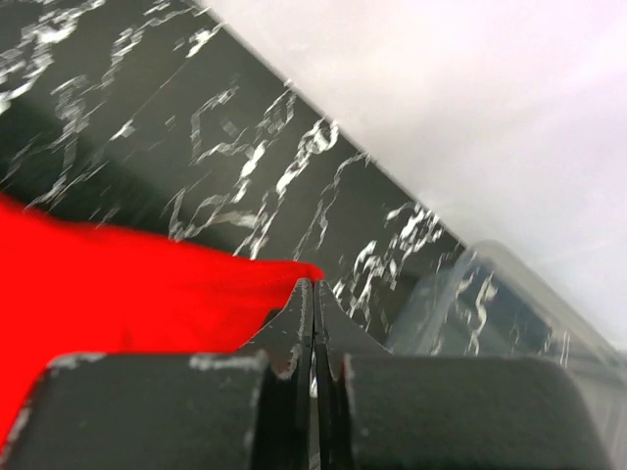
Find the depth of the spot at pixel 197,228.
0.311 m
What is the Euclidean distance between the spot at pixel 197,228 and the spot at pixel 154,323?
0.080 m
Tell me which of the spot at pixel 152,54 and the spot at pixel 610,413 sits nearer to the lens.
The spot at pixel 152,54
